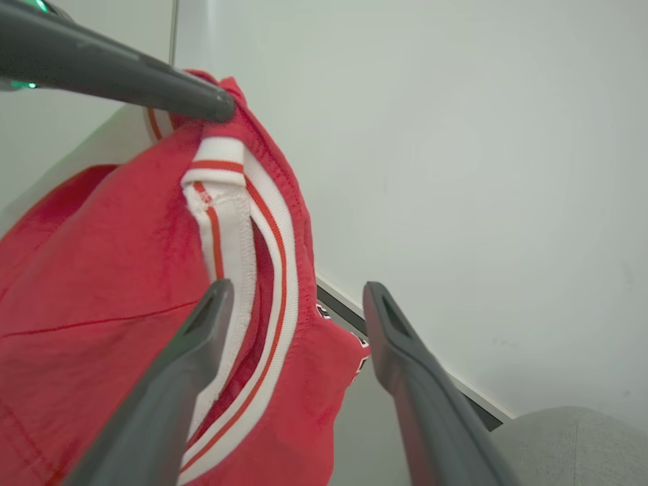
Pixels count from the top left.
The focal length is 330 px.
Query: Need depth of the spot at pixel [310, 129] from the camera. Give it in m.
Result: 0.790 meters
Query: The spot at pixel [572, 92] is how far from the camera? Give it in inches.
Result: 20.0 inches
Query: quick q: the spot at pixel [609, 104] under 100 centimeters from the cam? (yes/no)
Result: Yes
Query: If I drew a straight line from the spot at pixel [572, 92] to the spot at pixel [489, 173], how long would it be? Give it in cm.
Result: 15.6 centimeters
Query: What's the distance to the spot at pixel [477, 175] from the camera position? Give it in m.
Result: 0.614 meters
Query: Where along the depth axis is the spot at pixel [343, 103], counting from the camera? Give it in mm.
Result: 754 millimeters
